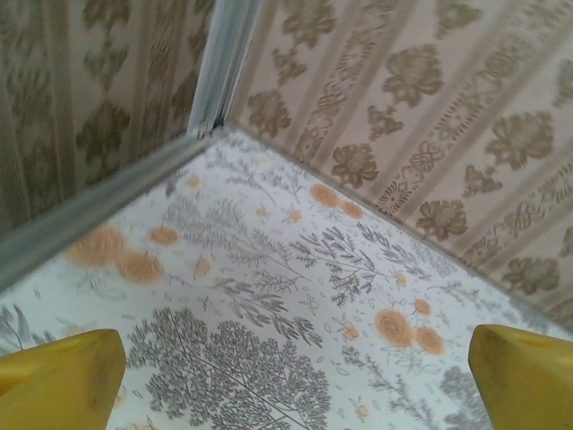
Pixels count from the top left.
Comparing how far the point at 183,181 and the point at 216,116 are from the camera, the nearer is the point at 183,181.
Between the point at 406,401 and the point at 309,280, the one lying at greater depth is the point at 309,280.
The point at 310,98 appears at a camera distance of 0.459 m.
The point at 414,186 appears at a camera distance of 0.468 m.
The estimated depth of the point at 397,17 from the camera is 0.372 m.
